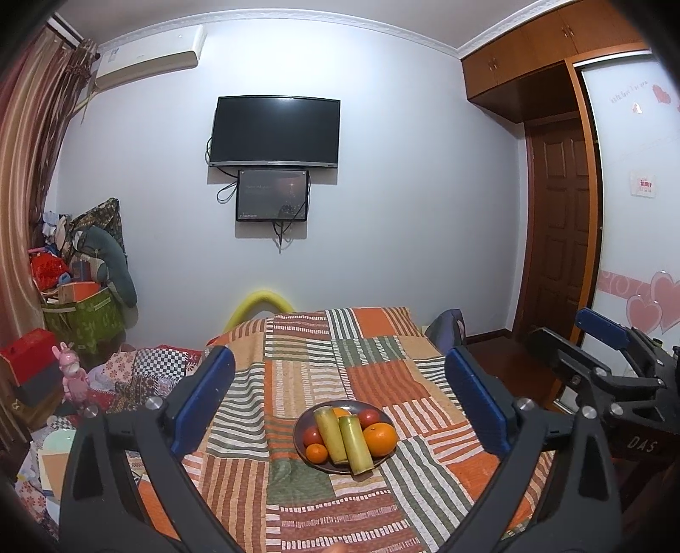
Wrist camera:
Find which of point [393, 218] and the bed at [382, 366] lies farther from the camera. Point [393, 218].
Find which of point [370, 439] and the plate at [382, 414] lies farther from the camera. The plate at [382, 414].
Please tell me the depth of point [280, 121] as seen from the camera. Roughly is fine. 123 centimeters.
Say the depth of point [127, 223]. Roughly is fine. 117 centimeters.
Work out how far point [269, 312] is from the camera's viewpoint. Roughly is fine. 149 centimeters.
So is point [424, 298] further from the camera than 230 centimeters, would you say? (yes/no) No.
